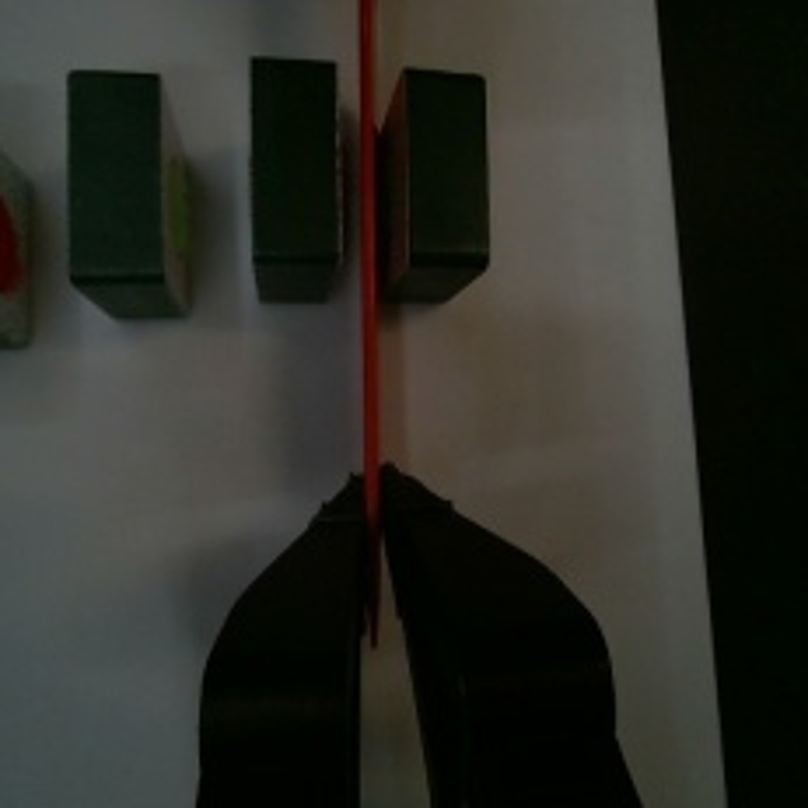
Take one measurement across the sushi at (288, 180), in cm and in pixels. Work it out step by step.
Physical span ≈ 1.8 cm
Opposite edges: (253, 180), (341, 180)
Apparent span = 341 - 253 = 88 px
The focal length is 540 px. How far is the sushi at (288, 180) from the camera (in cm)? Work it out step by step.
Distance = focal length · physical span / apparent span = 540 · 1.8 / 88 = 11.0 cm
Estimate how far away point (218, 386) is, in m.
0.149
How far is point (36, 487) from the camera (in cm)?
14.4
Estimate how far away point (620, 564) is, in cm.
15.5
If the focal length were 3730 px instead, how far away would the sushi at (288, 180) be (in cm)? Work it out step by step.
Distance = focal length · physical span / apparent span = 3730 · 1.8 / 88 = 76.3 cm
